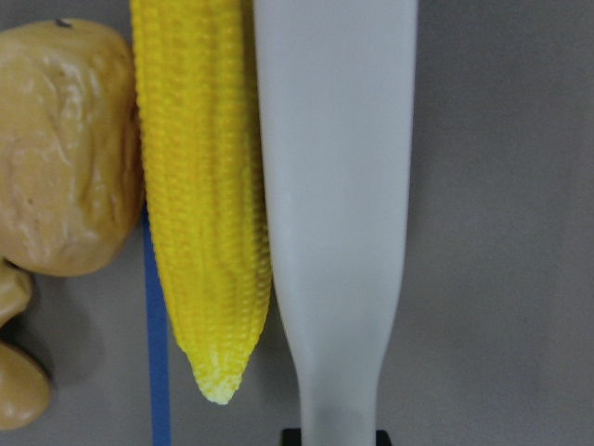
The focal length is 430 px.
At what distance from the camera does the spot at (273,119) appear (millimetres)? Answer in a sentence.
In this image, the depth of the spot at (273,119) is roughly 100 millimetres.
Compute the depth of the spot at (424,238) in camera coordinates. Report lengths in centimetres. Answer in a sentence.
The camera is separated from the spot at (424,238) by 17.8 centimetres.
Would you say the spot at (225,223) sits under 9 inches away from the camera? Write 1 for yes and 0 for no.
1
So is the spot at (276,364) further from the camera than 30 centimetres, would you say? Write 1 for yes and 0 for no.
0
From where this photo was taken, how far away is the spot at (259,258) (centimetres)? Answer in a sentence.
The depth of the spot at (259,258) is 14.5 centimetres.
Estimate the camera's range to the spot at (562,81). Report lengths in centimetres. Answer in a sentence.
Along the camera's viewing axis, the spot at (562,81) is 15.7 centimetres out.
